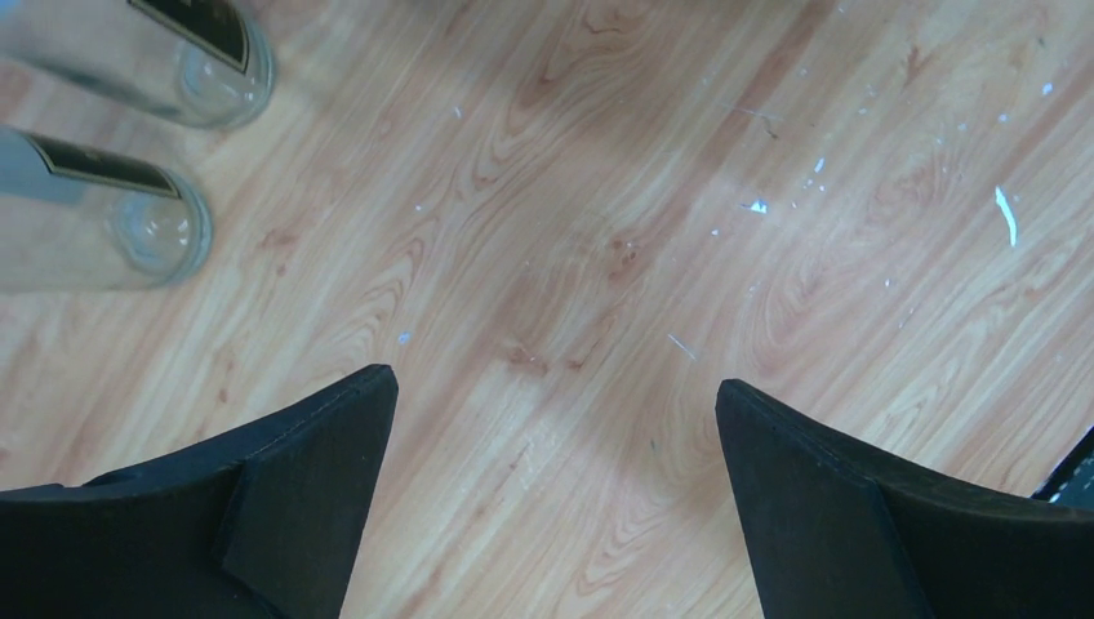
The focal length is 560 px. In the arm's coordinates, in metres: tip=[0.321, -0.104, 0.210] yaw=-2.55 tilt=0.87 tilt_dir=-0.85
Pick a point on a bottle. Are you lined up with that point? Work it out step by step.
Bottle: pixel (103, 216)
Where the gripper would land if it went straight down: (606, 340)
Error right in the image ~ -0.257 m
Error up in the image ~ 0.063 m
Image right, in the arm's axes = (cos(yaw), sin(yaw)) = (cos(-2.55), sin(-2.55)) = (-0.830, -0.558)
Image up, in the arm's axes = (-sin(yaw), cos(yaw)) = (0.558, -0.830)
Move = error right * image right + error up * image up = -0.257 * (-0.830, -0.558) + 0.063 * (0.558, -0.830) = (0.248, 0.091) m
Goal = tip + move = (0.321, -0.104) + (0.248, 0.091) = (0.569, -0.013) m
Length of the move = sqrt(0.248**2 + 0.091**2) = 0.264 m
Lined up (within 0.02 m)? 0.264 >= 0.02, so no
